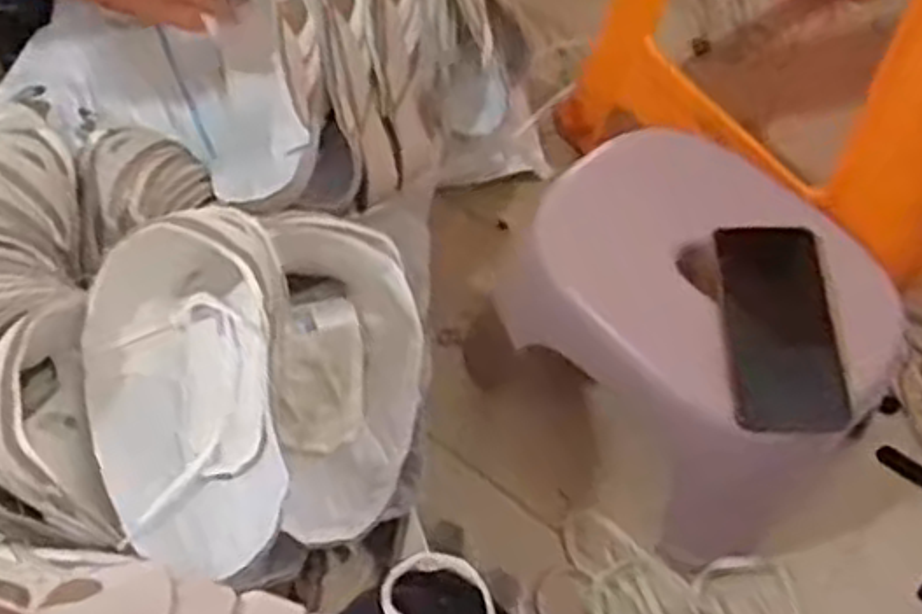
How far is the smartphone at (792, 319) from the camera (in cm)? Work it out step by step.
Edge pixels: (765, 226), (797, 435)
Physical size across the line of sight ≈ 15.1 cm
Size in the image = √((797 − 765)² + (435 − 226)²) = 211 px
Focal length ≈ 1100 px
Distance from the camera = focal length × physical size ÷ size in the image = 1100 × 15.1 ÷ 211 = 78.7 cm
